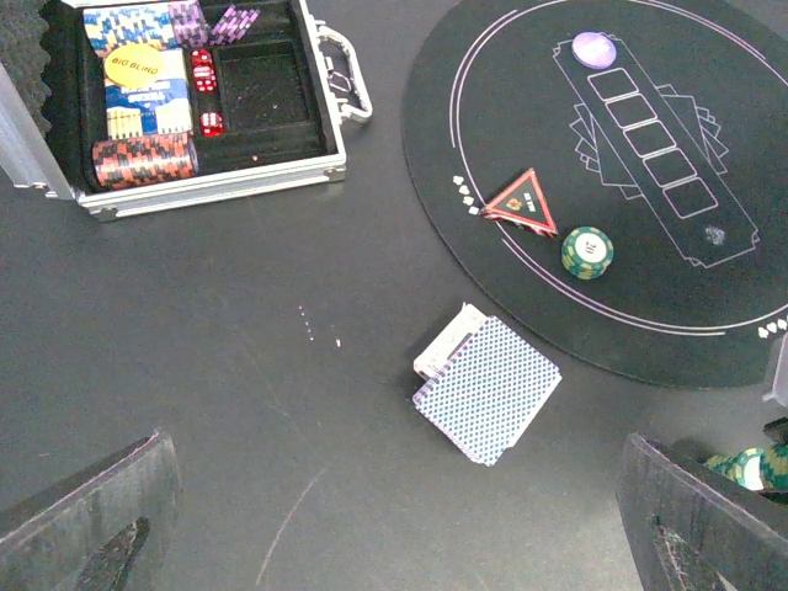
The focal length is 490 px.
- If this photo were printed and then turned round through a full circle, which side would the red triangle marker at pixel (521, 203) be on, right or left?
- Right
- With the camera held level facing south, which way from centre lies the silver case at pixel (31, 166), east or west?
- East
